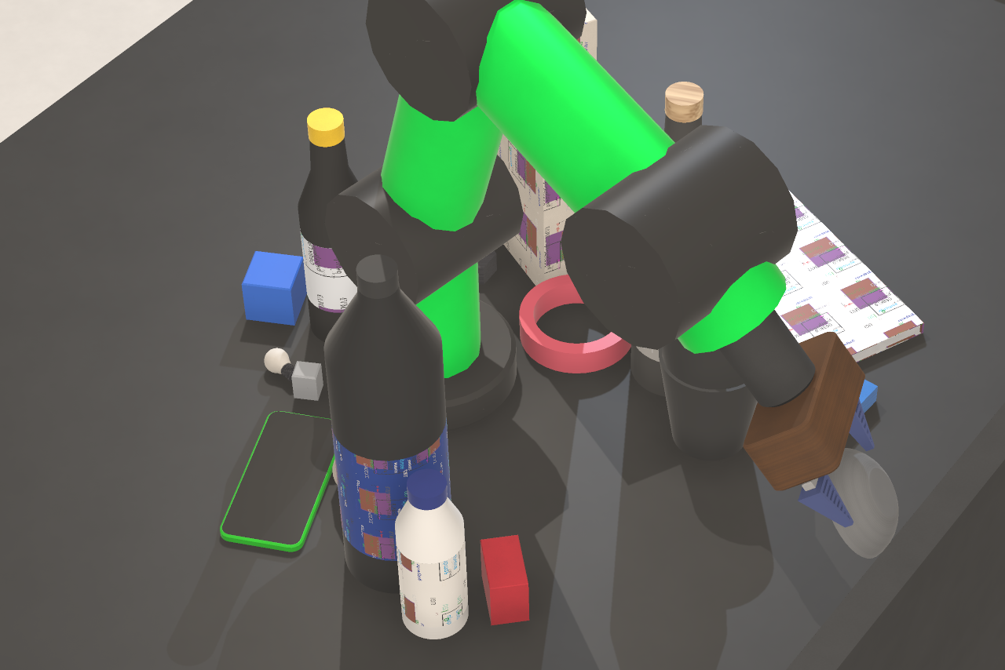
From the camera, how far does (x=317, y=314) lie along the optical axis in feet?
7.058

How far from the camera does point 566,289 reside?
218.5 cm

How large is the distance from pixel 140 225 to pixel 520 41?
25.85 inches

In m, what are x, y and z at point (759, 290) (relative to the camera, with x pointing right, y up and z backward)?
(0.174, 0.030, -1.668)

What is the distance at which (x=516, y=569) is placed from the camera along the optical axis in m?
1.918

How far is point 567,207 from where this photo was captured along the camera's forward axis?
2.143 metres

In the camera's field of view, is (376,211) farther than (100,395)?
No

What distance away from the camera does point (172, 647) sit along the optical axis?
1.928m

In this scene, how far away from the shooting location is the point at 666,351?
203.2 cm

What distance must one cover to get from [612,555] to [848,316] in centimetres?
33.6

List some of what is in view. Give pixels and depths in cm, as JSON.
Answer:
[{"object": "bottle", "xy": [431, 558], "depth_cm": 186.1}, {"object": "block", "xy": [505, 580], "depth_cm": 191.1}]

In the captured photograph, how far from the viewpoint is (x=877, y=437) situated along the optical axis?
2072 mm

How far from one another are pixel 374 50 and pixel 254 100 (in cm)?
61.4

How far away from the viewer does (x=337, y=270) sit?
2.103 m

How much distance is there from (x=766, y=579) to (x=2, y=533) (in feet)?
2.039

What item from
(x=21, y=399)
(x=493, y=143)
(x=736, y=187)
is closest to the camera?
(x=736, y=187)

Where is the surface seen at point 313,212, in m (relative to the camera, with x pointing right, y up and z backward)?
(-0.158, 0.103, -2.069)

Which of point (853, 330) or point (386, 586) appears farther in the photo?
point (853, 330)
